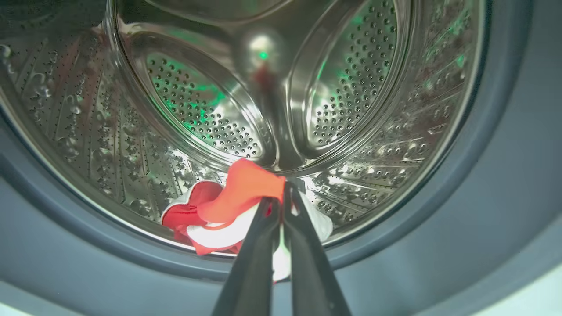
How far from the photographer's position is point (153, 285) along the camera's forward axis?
0.551 ft

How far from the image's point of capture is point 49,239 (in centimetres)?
13.9

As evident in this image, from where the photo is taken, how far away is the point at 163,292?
0.547ft

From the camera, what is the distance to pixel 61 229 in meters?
0.149

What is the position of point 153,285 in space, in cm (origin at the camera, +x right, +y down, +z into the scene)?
(-10.2, 10.6, 16.8)

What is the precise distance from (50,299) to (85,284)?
2.0cm

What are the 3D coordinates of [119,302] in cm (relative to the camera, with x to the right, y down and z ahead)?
(-11.6, 10.7, 14.7)

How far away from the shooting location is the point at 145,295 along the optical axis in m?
0.159

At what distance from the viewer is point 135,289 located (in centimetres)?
15.9

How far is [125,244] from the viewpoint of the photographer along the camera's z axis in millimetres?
178

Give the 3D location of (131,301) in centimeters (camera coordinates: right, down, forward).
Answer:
(-11.0, 10.8, 15.2)

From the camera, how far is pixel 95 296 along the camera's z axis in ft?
0.462

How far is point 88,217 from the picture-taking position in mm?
169
